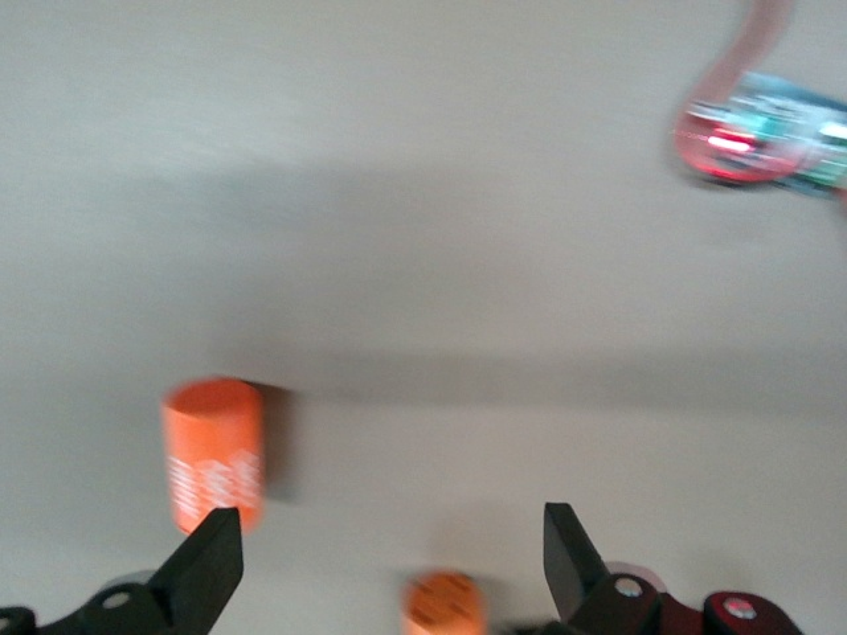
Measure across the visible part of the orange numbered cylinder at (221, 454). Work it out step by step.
Physical size ≈ 4.9 cm
Edge pixels: (166, 456), (260, 454)
Apparent size = √((260 − 166)² + (456 − 454)²) = 94 px
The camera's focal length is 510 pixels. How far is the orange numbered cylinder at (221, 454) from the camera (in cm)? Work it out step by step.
Depth = focal length × physical size ÷ apparent size = 510 × 4.9 ÷ 94 = 26.6 cm
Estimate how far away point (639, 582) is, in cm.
10.4
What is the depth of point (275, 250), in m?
0.268
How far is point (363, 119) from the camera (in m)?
0.240
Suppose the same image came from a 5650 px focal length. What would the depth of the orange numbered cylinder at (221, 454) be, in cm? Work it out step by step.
Depth = focal length × physical size ÷ apparent size = 5650 × 4.9 ÷ 94 = 294.5 cm
